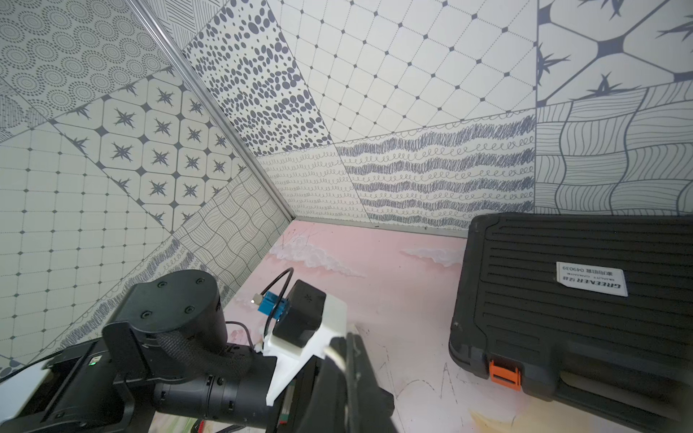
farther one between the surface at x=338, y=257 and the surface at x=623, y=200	The surface at x=338, y=257.
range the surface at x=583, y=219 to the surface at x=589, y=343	20.0 cm.
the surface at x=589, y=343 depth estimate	29.9 cm.
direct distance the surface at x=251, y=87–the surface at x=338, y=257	49.8 cm.
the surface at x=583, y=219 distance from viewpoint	40.6 cm.
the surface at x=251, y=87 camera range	64.6 cm.
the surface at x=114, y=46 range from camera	59.5 cm.
